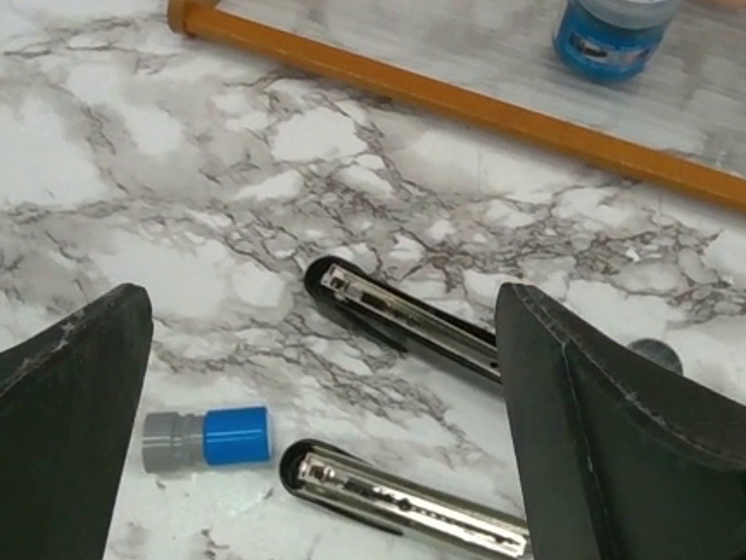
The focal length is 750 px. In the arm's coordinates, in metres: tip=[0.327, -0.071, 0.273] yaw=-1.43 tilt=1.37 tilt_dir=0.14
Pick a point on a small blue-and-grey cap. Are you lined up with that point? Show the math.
Small blue-and-grey cap: pixel (208, 439)
Where the gripper would land if lowered vertically: (335, 482)
Offset right in the image ~ -0.062 m
Offset up in the image ~ 0.020 m
Image right, in the arm's axes = (cos(yaw), sin(yaw)) = (cos(-1.43), sin(-1.43)) = (0.140, -0.990)
Image up, in the arm's axes = (-sin(yaw), cos(yaw)) = (0.990, 0.140)
Move = offset right * image right + offset up * image up = -0.062 * (0.140, -0.990) + 0.020 * (0.990, 0.140) = (0.011, 0.064) m
Target = tip + move = (0.327, -0.071) + (0.011, 0.064) = (0.338, -0.007) m
Length of the move = sqrt(0.011**2 + 0.064**2) = 0.065 m
Lined up (within 0.02 m)? 0.065 >= 0.02, so no
